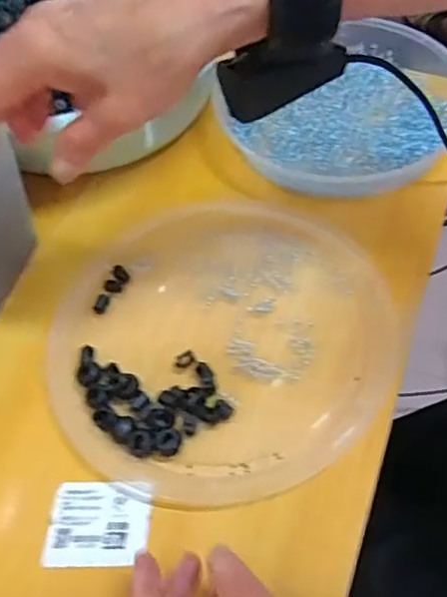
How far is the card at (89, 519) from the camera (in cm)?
36.8
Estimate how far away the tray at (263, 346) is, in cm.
43.7
